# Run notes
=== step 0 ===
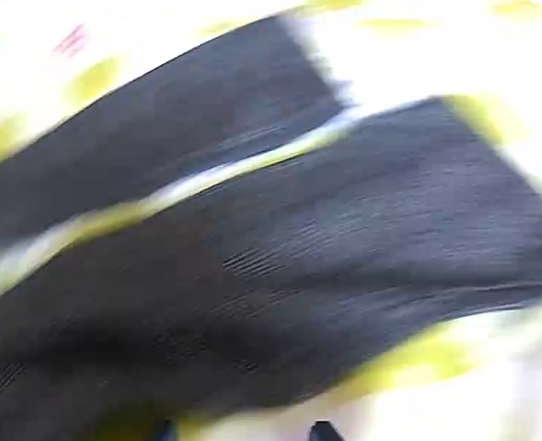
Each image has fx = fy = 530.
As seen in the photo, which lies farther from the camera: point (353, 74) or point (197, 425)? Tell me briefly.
Point (353, 74) lies farther out.
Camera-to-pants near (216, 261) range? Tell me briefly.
I'd estimate 7.6 in.
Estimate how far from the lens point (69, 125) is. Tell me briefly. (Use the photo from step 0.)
Maybe 14.7 in.
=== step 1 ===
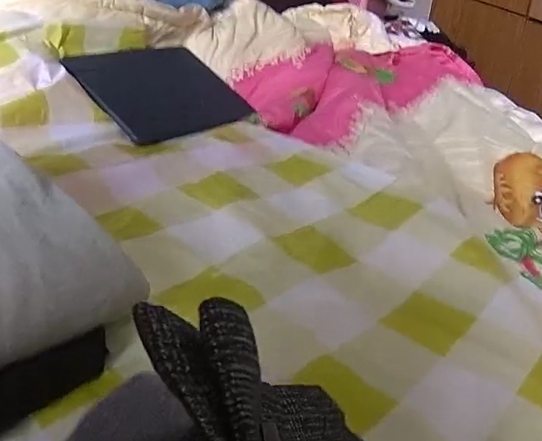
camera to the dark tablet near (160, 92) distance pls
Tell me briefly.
Depth: 25.1 in.
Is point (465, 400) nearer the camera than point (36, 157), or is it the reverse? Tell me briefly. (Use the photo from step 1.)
Going with point (465, 400).
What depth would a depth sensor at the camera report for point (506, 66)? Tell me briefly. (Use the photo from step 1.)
That's 77.9 in.
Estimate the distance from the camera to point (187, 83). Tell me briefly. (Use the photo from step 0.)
13.7 in, roughly.
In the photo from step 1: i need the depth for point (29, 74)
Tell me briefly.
I'd estimate 20.4 in.
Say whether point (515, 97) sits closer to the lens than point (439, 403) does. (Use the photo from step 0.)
no
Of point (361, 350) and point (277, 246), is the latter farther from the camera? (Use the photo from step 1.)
yes
